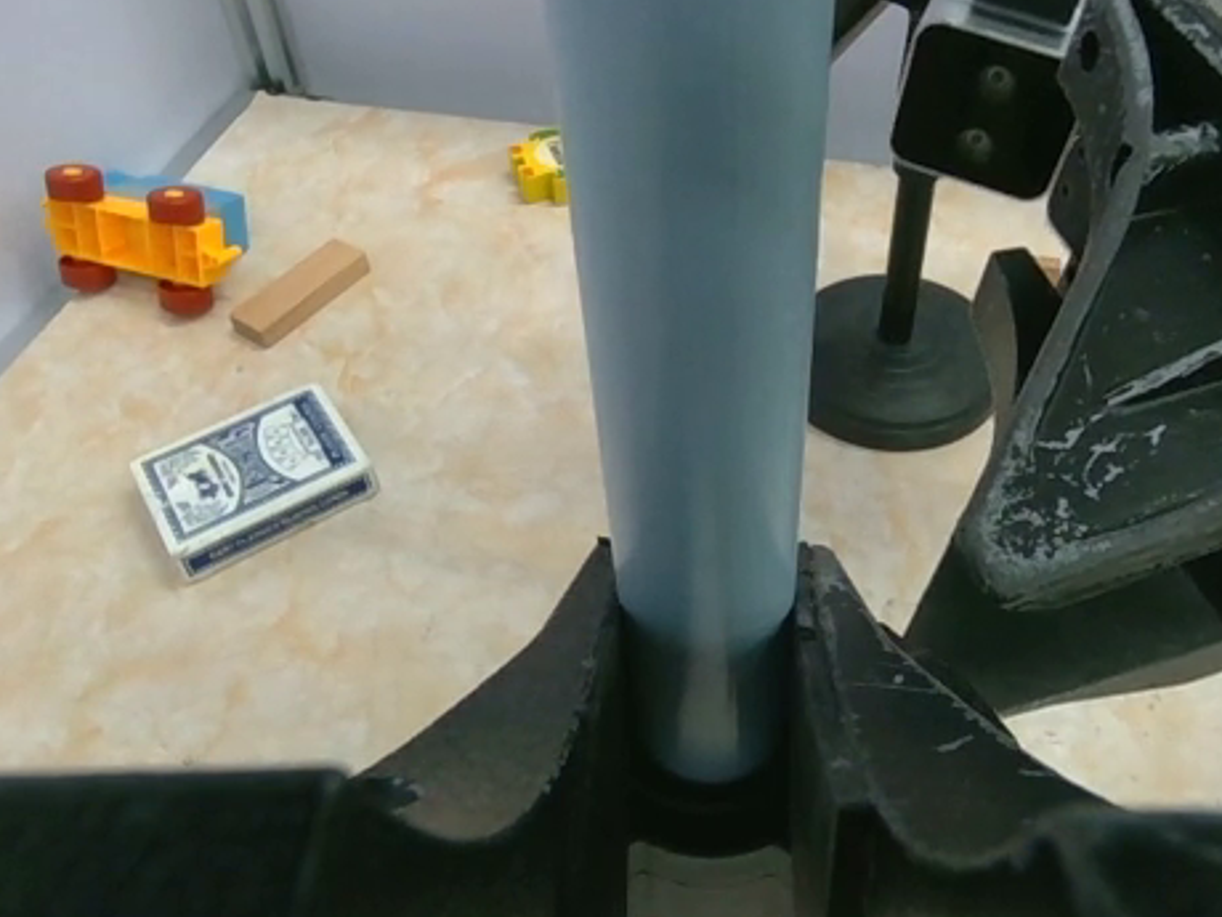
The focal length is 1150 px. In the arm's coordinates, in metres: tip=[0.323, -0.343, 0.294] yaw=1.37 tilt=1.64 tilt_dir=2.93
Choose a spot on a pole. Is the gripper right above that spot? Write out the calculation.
Pole: pixel (686, 187)
Going straight down, the gripper lands: below the picture
Gap right in the picture ≈ 0.002 m
Gap up in the picture ≈ -0.025 m (measured parallel to the ground, though from here the point appears above the landing spot)
Picture right, in the arm's axes = (cos(yaw), sin(yaw)) = (cos(1.37), sin(1.37)) = (0.199, 0.980)
Picture up, in the arm's axes = (-sin(yaw), cos(yaw)) = (-0.980, 0.199)
Move = gap right × picture right + gap up × picture up = 0.002 × (0.199, 0.980) + (-0.025) × (-0.980, 0.199) = (0.025, -0.003) m
Goal = tip + move = (0.323, -0.343) + (0.025, -0.003) = (0.348, -0.346) m
Length of the move = √(0.025² + (-0.003)²) = 0.025 m
Lined up (within 0.02 m)? 0.025 ≥ 0.02, so no
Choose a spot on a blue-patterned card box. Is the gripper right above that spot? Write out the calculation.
Blue-patterned card box: pixel (256, 474)
Going straight down, the gripper lands: below the picture
Gap right in the picture ≈ -0.216 m
Gap up in the picture ≈ 0.251 m
Picture right, in the arm's axes = (cos(yaw), sin(yaw)) = (cos(1.37), sin(1.37)) = (0.199, 0.980)
Picture up, in the arm's axes = (-sin(yaw), cos(yaw)) = (-0.980, 0.199)
Move = gap right × picture right + gap up × picture up = -0.216 × (0.199, 0.980) + 0.251 × (-0.980, 0.199) = (-0.289, -0.162) m
Goal = tip + move = (0.323, -0.343) + (-0.289, -0.162) = (0.034, -0.505) m
Length of the move = √((-0.289)² + (-0.162)²) = 0.331 m
Lined up (within 0.02 m)? 0.331 ≥ 0.02, so no
